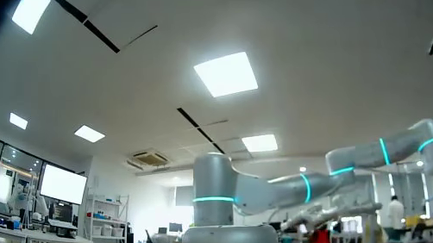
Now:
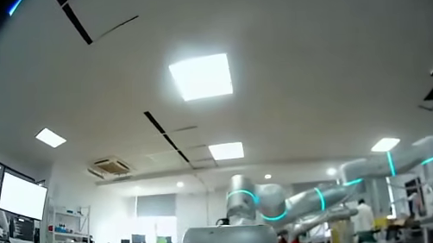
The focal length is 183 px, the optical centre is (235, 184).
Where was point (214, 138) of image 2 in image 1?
[246, 130]
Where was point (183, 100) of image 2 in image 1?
[212, 96]
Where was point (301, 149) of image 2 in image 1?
[333, 141]
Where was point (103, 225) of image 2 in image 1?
[142, 213]
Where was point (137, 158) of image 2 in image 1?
[174, 151]
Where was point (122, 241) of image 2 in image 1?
[160, 229]
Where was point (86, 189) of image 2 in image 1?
[126, 179]
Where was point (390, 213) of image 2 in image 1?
[424, 212]
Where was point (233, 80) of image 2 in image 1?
[256, 76]
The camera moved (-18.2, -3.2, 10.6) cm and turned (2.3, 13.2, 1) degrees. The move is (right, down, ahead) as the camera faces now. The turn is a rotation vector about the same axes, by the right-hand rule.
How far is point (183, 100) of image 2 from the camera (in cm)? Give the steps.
Match in image 1: (212, 96)
Lens distortion: too large to triangulate
Depth: about 202.0 cm
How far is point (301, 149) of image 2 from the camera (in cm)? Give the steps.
Match in image 1: (333, 141)
Lens distortion: too large to triangulate
Depth: about 351.1 cm
